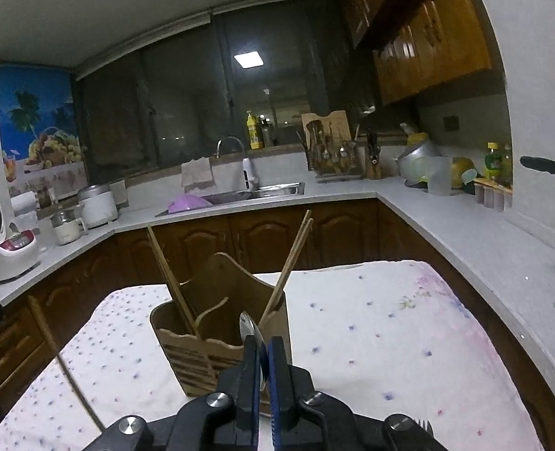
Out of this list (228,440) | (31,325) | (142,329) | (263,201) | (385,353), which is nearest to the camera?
(228,440)

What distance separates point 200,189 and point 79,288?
104.7 cm

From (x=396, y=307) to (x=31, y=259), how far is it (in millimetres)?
1429

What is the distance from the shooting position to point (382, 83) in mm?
1590

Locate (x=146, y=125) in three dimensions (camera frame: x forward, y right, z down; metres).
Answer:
(2.006, -1.017, -0.836)

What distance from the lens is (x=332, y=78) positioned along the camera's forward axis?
1781mm

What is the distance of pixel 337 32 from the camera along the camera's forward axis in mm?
1687

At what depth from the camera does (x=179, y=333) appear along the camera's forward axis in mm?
318

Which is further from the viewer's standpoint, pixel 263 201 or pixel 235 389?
pixel 263 201

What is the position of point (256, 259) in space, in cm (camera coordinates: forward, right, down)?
(141.3, -10.4, 16.8)

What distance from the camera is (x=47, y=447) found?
19.8cm

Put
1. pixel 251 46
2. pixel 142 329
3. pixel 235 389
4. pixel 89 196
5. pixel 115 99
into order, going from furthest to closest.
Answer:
pixel 115 99 → pixel 251 46 → pixel 89 196 → pixel 142 329 → pixel 235 389

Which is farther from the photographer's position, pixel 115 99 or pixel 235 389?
pixel 115 99

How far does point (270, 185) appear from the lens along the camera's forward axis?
1.83m

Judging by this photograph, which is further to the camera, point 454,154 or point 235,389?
point 454,154

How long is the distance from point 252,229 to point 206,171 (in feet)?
2.35

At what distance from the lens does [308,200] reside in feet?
4.29

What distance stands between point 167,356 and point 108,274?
131.8cm

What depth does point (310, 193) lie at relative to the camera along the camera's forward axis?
1.37m

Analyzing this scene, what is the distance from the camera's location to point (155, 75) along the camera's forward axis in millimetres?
1901

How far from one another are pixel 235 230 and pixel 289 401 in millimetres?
1328

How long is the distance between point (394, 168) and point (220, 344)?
67.56 inches

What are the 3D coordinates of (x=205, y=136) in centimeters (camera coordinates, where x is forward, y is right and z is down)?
(198.2, -51.5, -66.8)
